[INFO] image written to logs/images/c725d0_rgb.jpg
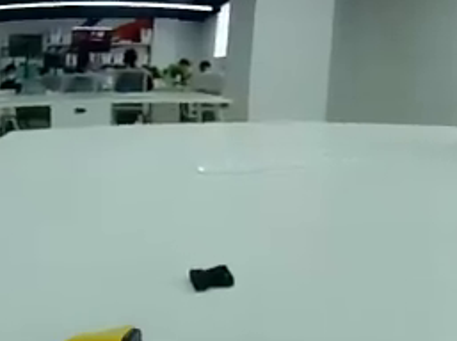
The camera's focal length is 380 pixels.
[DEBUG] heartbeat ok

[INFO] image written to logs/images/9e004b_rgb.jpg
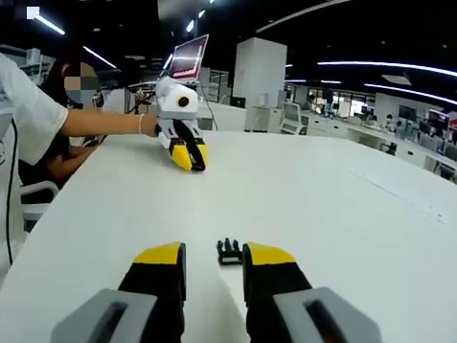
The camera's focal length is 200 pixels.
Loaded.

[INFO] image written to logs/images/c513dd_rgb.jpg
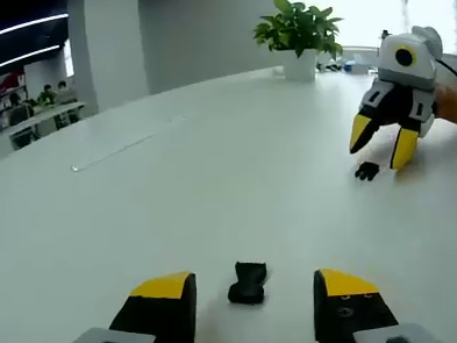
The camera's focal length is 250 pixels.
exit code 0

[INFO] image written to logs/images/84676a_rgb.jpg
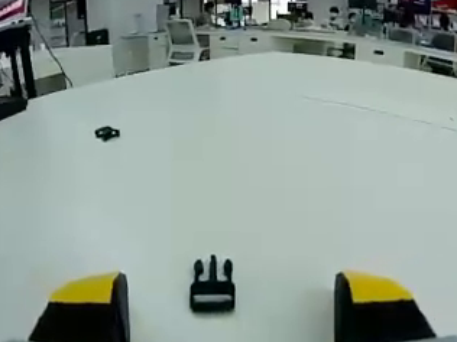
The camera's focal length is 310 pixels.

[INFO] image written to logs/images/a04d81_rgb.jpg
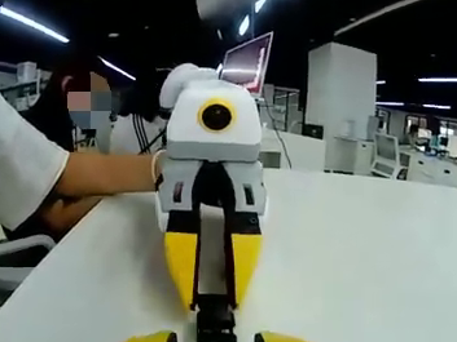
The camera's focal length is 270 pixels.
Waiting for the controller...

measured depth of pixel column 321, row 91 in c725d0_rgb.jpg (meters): 3.2
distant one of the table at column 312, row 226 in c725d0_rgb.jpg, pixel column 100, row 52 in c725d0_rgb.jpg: pixel column 100, row 52 in c725d0_rgb.jpg
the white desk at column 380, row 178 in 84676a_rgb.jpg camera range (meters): 0.2
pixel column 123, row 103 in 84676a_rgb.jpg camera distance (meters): 0.5
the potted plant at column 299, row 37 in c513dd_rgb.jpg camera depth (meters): 0.8
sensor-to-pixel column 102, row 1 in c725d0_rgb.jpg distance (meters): 5.3
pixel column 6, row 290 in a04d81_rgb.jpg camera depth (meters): 0.4
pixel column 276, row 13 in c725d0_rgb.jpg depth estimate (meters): 2.9
